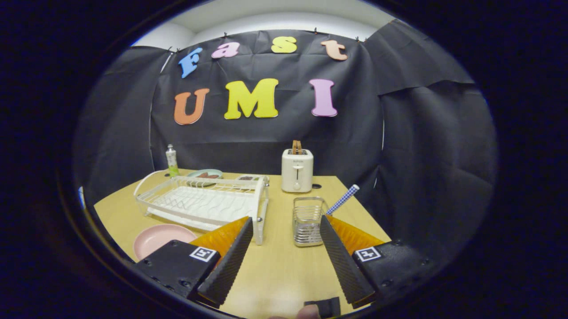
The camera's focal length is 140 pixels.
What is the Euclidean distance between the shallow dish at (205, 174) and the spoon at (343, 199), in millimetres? about 713 millimetres
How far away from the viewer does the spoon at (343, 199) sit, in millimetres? about 223 millimetres
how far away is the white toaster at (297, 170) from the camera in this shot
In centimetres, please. about 50.4 centimetres
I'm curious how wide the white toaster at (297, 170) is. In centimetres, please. about 11.3 centimetres
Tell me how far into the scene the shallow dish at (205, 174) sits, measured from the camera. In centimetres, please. about 68.4 centimetres
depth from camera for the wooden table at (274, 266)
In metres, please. about 0.195 metres
